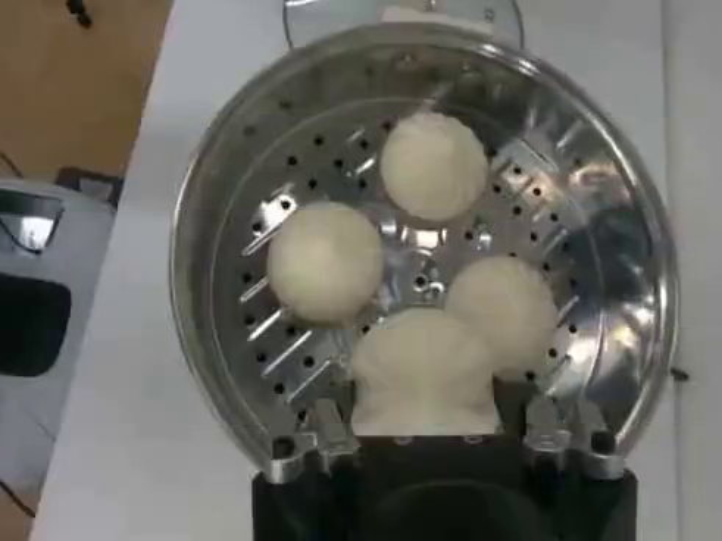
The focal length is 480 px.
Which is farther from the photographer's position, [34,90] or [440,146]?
[34,90]

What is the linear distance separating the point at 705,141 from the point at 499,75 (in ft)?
1.120

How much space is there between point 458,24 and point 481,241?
0.149m

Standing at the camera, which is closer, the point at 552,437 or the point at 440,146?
the point at 552,437

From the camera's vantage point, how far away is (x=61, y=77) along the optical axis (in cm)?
127.4

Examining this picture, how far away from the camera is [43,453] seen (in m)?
0.873

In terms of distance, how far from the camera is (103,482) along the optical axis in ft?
1.384

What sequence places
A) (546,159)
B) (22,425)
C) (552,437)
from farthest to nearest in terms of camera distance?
(22,425) → (546,159) → (552,437)

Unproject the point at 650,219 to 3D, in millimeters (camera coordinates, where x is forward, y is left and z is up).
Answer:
(280, -179, 31)

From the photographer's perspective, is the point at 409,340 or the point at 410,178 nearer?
the point at 409,340

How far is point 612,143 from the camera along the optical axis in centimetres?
29.1

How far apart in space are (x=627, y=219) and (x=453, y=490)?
0.253 metres

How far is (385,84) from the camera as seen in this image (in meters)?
0.345

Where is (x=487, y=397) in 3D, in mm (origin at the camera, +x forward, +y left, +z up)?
(200, -54, -54)

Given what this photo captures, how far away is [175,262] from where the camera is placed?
249mm

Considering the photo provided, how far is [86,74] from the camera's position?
1.282 metres

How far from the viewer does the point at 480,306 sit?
0.294 meters

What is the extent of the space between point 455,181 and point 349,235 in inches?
3.14

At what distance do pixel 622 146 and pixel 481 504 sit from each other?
0.265 meters

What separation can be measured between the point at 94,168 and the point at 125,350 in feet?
3.065

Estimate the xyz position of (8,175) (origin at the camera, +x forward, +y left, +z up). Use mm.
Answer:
(1200, 827, 223)

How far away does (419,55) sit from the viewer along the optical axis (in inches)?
12.30

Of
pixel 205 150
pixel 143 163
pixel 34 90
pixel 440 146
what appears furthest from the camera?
pixel 34 90
